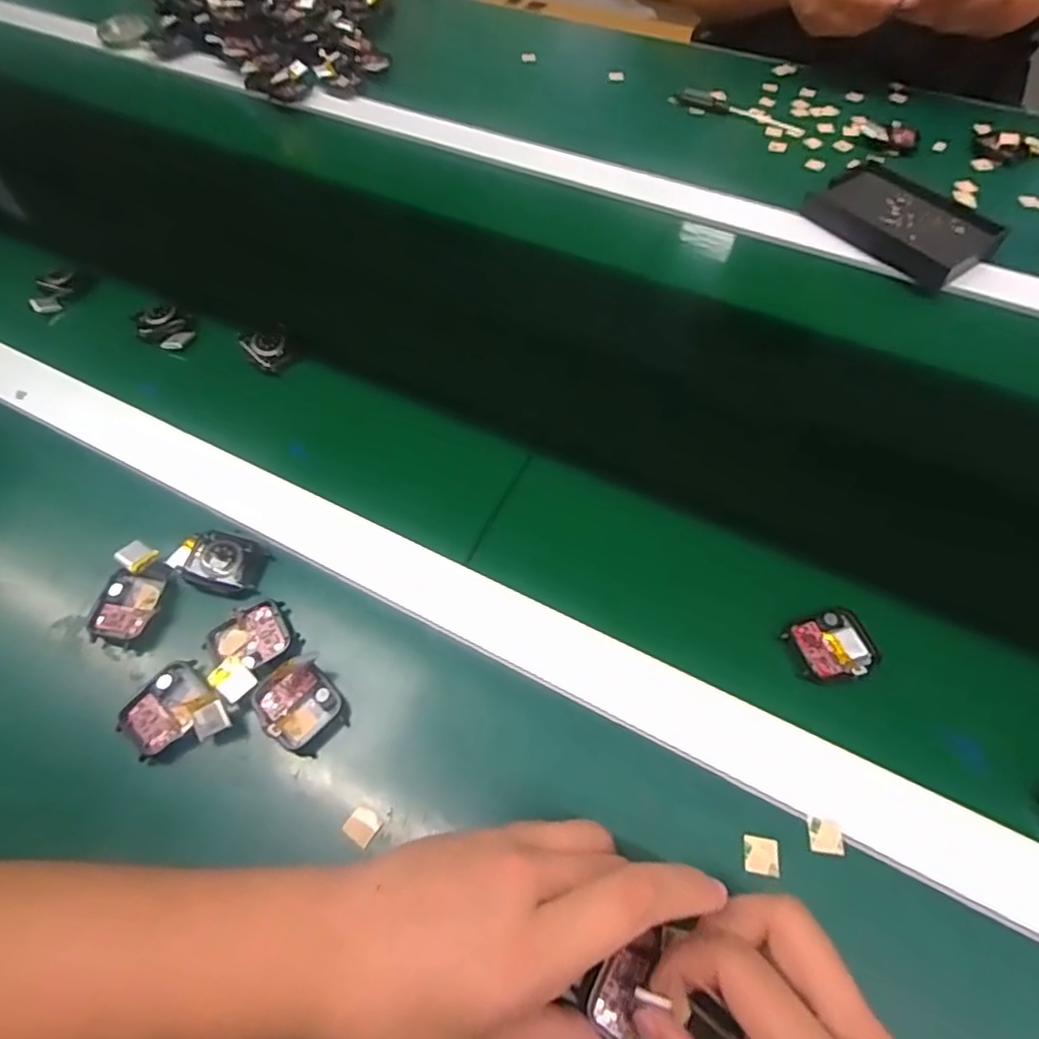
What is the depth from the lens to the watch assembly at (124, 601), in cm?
36.5
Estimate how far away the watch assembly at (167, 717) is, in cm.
32.8
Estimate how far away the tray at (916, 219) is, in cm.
54.1
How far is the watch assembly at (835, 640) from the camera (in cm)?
34.6
